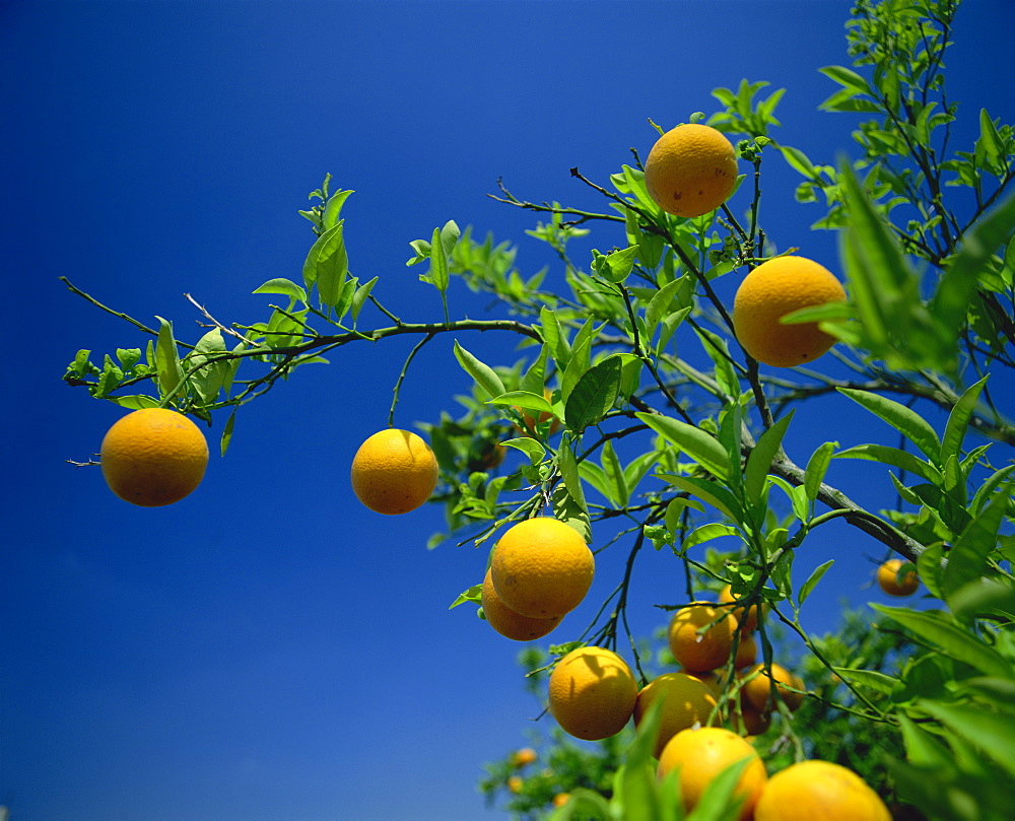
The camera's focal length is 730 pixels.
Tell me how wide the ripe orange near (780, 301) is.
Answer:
76 millimetres
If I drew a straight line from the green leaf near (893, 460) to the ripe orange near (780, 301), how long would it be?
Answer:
145 millimetres
